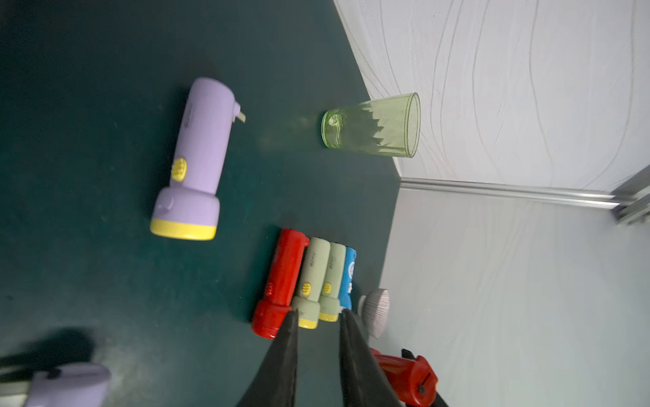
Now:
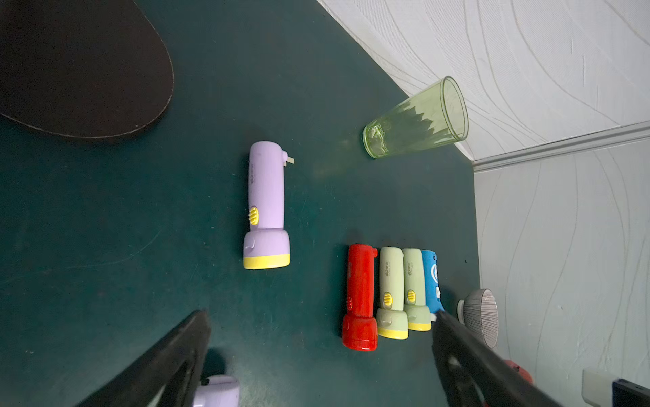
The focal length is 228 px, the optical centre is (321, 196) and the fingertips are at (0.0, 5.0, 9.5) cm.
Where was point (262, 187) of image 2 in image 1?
[199, 137]
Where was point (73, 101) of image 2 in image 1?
out of view
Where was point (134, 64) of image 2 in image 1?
out of view
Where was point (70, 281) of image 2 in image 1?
out of view
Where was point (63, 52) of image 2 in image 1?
out of view
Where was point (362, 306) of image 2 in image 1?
[281, 293]
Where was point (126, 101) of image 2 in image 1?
out of view
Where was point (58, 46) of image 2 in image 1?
out of view
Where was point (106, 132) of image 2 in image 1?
out of view
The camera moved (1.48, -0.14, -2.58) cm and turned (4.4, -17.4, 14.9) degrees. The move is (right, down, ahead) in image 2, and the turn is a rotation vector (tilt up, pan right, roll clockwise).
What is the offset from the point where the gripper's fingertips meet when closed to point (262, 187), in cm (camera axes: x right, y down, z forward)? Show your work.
Match in image 1: (199, 137)
Lens distortion: small
With the camera's turn undone = (199, 137) rotated by (-4.4, 17.4, -14.9) degrees = (271, 181)
Shift in x = 271 − 262 = 9 px, too small to triangulate
Estimated depth ≈ 22.9 cm
Right of the camera = (x − centre x) × depth ÷ focal length = (262 − 321) × 22.9 ÷ 228 = -5.9 cm
Down from the camera = (y − centre y) × depth ÷ focal length = (187 − 196) × 22.9 ÷ 228 = -0.9 cm
Offset = (right, down, depth) − fingertips = (-5.9, -0.9, 22.9) − (0.0, 5.0, 9.5) = (-5.9, -5.9, 13.4) cm
Would closing now pinch that exact spot? no
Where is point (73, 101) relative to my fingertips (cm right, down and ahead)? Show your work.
Match in image 1: out of view, so can't triangulate
Estimated depth ≈ 15.8 cm
Right of the camera ≈ -17.3 cm
Down from the camera ≈ -6.2 cm
Offset = (right, down, depth) − fingertips = (-17.3, -6.2, 15.8) − (0.0, 5.0, 9.5) = (-17.3, -11.2, 6.3) cm
Would closing now pinch that exact spot? no
